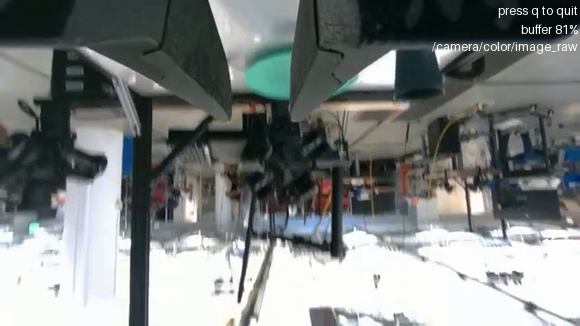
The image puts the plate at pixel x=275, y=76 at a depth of 0.57 meters.
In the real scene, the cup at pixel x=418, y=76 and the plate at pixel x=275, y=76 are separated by 0.25 meters, point to point.
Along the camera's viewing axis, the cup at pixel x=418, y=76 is 0.48 meters out.
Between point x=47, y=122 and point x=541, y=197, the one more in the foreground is point x=47, y=122.
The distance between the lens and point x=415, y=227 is 4.52 meters.
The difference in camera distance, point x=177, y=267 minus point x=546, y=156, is 0.73 meters.
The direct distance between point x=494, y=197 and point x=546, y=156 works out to 0.75 meters.
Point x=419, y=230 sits 4.50 meters from the camera.
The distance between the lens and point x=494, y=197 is 3.77 meters.
